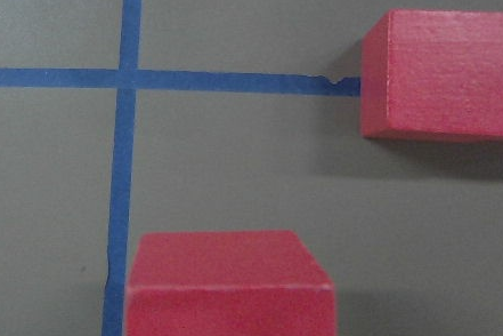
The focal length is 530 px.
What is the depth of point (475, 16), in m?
0.213
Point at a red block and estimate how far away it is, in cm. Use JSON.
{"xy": [235, 296], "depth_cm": 13.1}
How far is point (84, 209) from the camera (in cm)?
26.6
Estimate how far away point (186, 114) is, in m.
0.267
